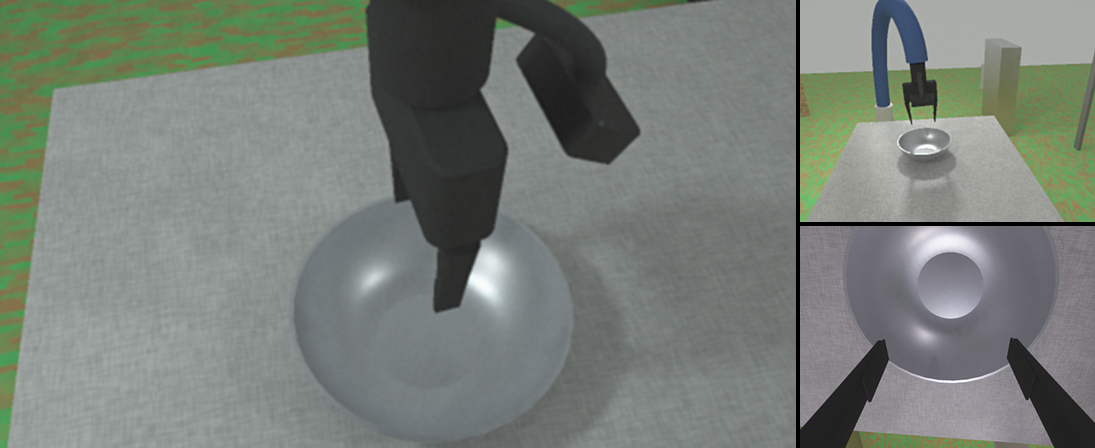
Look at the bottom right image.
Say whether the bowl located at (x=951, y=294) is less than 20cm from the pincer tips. Yes
